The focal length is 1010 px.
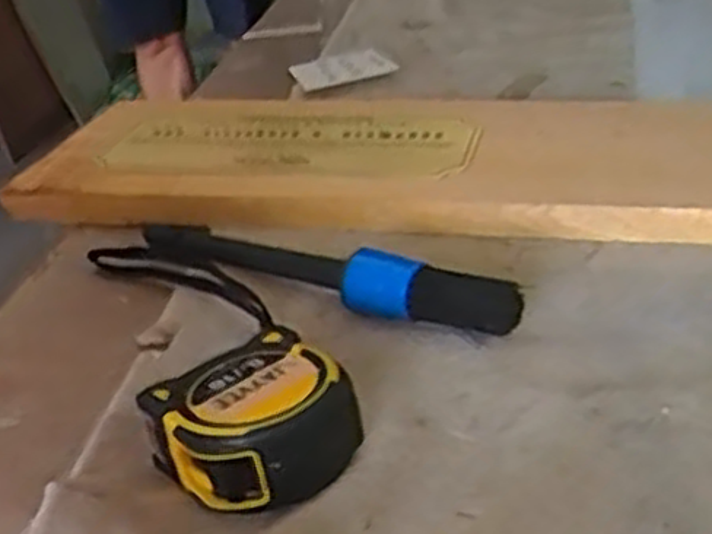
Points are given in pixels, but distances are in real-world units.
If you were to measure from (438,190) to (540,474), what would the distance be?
21.3cm

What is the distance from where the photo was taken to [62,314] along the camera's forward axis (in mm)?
492

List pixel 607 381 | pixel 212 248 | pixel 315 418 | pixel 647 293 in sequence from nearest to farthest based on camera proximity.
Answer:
pixel 315 418 < pixel 607 381 < pixel 647 293 < pixel 212 248

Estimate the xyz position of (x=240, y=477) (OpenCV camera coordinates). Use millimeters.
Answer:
(-39, 71, 339)

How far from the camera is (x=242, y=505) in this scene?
34.4cm

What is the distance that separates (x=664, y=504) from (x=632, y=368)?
8.1 cm

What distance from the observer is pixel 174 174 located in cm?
57.6

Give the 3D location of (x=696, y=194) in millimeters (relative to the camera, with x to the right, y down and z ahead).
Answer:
(168, -36, 496)

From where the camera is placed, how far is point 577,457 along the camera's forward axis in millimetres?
364

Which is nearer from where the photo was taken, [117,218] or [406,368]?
[406,368]

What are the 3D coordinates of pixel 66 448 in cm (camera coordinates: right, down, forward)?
(-11.1, 7.0, 39.1)

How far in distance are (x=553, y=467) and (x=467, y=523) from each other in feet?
0.137

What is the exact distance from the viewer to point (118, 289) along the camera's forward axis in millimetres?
502

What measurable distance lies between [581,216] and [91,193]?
0.266 m

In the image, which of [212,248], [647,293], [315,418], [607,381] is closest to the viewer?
[315,418]

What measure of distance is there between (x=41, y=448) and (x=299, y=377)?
110mm

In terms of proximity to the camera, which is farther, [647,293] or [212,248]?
[212,248]

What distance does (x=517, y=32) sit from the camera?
0.763 meters

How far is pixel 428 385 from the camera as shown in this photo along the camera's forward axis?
41.4 cm

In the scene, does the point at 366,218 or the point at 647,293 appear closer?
the point at 647,293

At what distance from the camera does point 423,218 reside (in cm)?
53.1

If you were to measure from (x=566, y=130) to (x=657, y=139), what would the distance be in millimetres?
59

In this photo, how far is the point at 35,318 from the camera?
19.24 inches
